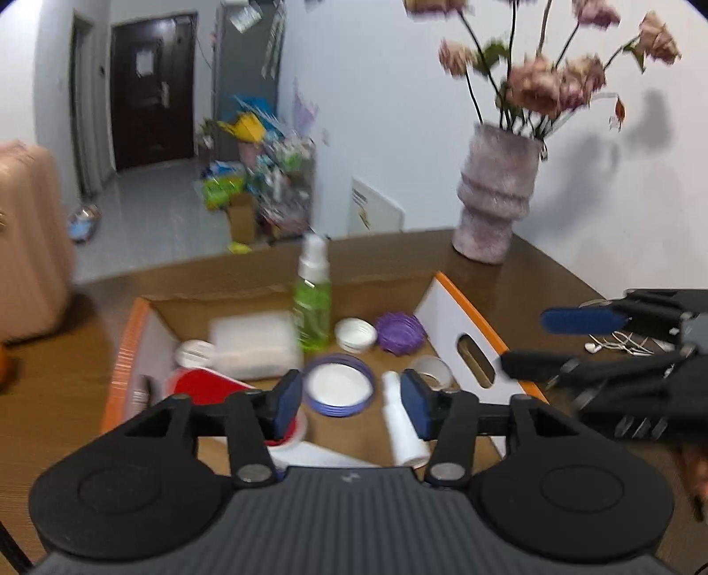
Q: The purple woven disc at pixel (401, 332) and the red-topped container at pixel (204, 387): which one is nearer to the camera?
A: the red-topped container
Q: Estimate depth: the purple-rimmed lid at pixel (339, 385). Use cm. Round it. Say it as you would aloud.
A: thirty-one centimetres
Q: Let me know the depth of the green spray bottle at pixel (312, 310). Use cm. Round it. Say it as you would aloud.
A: thirty-two centimetres
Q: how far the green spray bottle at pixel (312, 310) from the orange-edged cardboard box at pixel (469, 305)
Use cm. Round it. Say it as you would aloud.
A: sixteen centimetres
